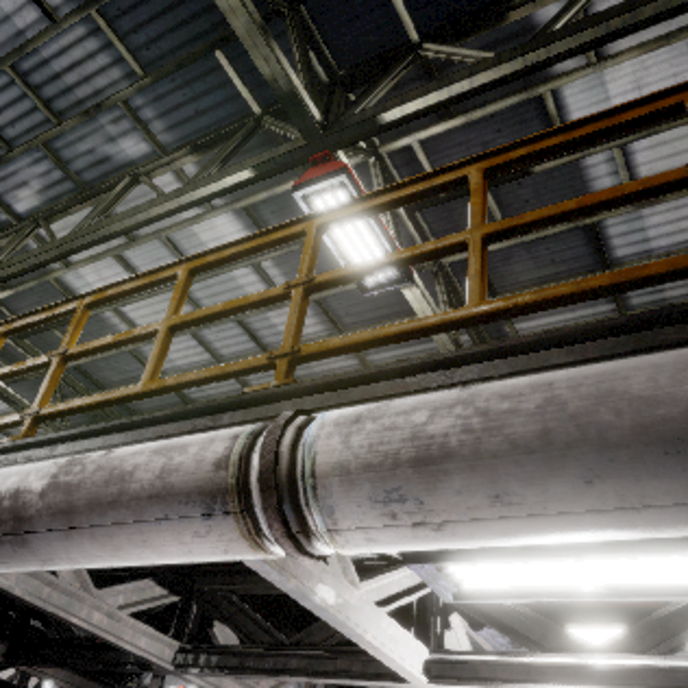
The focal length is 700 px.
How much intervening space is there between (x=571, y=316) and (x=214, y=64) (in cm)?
583

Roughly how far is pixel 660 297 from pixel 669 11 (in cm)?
471

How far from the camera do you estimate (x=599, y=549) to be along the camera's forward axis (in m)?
3.46

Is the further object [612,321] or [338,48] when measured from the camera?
[338,48]

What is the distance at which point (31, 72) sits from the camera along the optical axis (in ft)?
25.7

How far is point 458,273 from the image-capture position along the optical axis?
9.61 meters

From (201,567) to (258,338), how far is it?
237 inches

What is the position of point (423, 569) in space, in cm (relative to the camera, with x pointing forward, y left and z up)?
(394, -43, -126)

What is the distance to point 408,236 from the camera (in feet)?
30.1

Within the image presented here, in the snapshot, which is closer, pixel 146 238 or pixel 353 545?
pixel 353 545

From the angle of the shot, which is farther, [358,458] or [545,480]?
[358,458]

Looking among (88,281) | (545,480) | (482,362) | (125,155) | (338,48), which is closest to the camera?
(545,480)

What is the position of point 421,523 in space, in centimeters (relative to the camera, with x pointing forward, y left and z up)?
(210, -22, -54)

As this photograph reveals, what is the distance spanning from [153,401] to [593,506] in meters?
12.2

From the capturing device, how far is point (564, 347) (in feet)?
9.06

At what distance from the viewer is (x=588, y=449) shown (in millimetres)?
1867

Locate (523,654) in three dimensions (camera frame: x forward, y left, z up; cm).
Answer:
(404, -100, -177)

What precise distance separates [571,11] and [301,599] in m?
5.33

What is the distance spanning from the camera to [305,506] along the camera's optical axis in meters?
2.24

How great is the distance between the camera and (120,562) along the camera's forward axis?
9.02 feet

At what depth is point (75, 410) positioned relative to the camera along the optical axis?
4247 mm

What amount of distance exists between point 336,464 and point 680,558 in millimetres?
2115

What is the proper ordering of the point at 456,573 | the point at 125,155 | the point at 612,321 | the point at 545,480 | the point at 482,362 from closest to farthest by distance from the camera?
the point at 545,480
the point at 612,321
the point at 482,362
the point at 456,573
the point at 125,155
